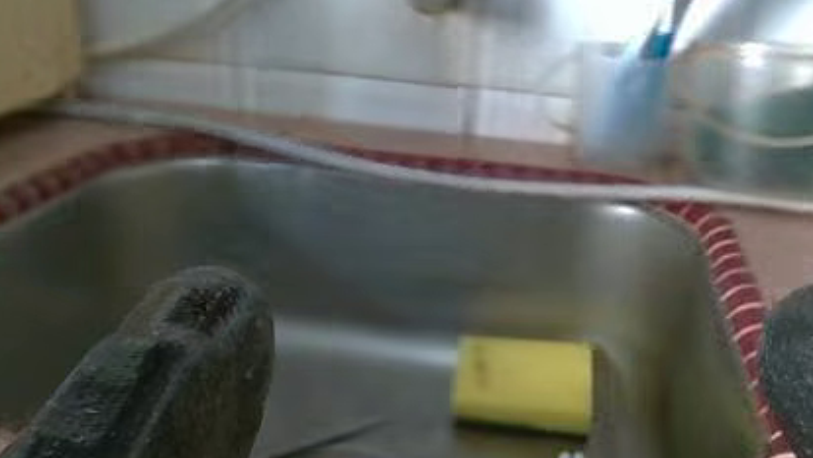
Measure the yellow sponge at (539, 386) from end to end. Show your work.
Actual size ≈ 9.3 cm
Opposite edges: (454, 381), (591, 390)
Apparent size = sqrt((591 - 454)^2 + (390 - 381)^2) = 137 px
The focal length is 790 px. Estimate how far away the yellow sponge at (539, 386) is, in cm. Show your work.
Distance from the camera = focal length * actual size / apparent size = 790 * 9.3 / 137 = 53.6 cm
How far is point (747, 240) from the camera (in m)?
0.451
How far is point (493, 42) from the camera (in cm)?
59.1
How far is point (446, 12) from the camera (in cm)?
58.8
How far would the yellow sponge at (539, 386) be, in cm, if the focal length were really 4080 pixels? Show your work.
Distance from the camera = focal length * actual size / apparent size = 4080 * 9.3 / 137 = 277.0 cm
